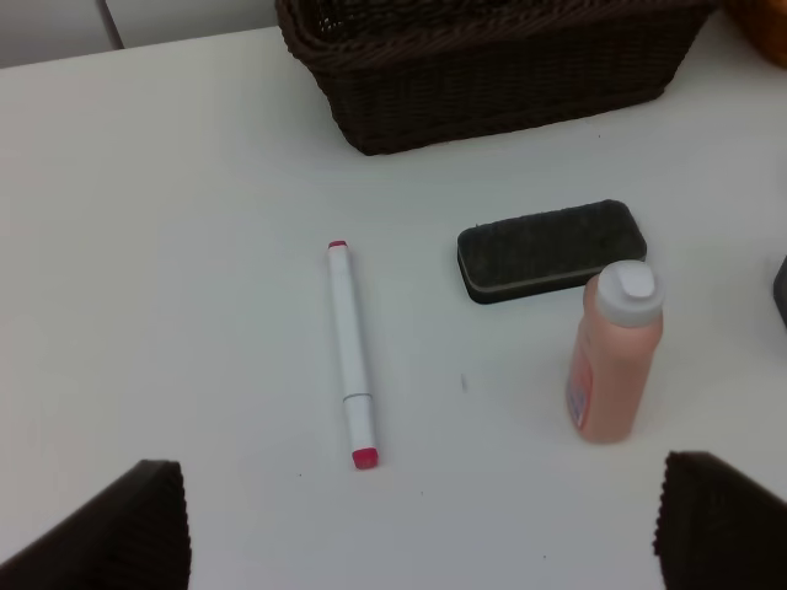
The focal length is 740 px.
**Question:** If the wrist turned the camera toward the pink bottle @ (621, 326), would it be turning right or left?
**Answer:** Right

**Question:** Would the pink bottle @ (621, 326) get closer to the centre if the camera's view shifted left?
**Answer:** No

